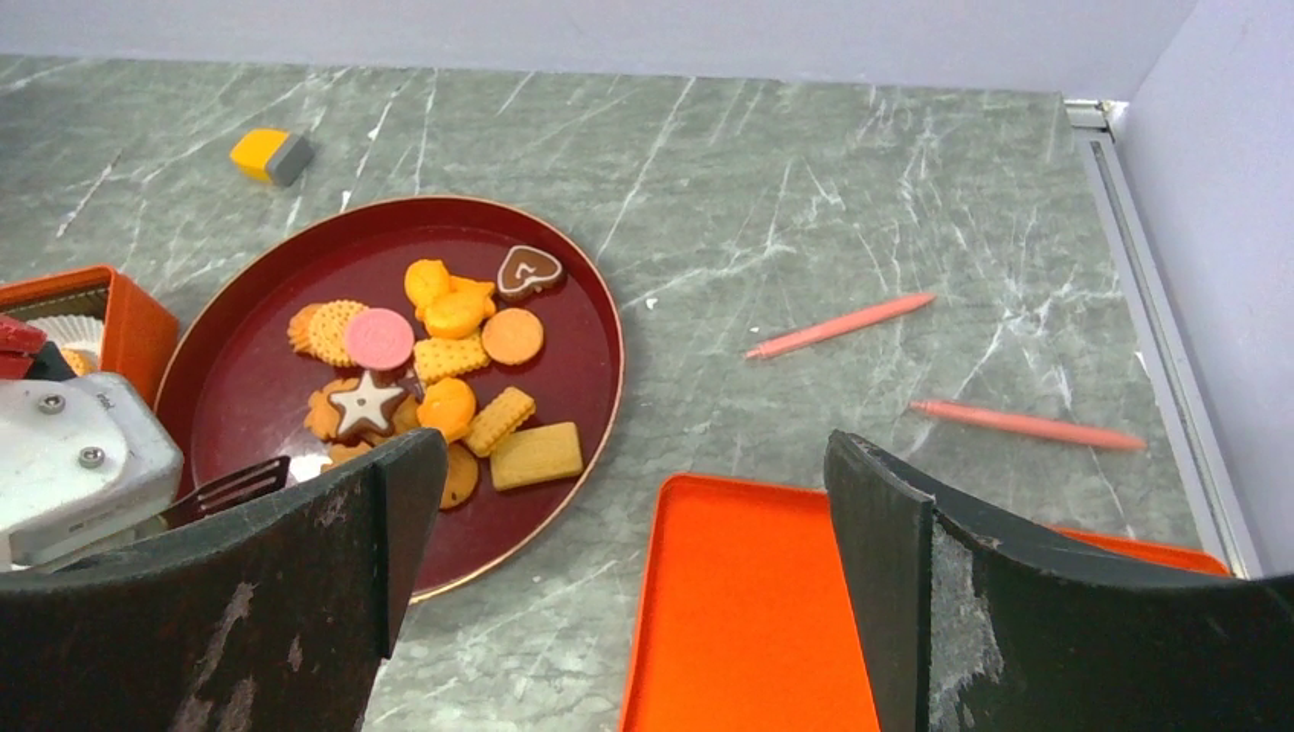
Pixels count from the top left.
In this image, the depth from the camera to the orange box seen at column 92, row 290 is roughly 44.2cm.
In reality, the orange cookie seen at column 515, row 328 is 4.1cm wide.
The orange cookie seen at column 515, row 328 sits 45.3cm from the camera.
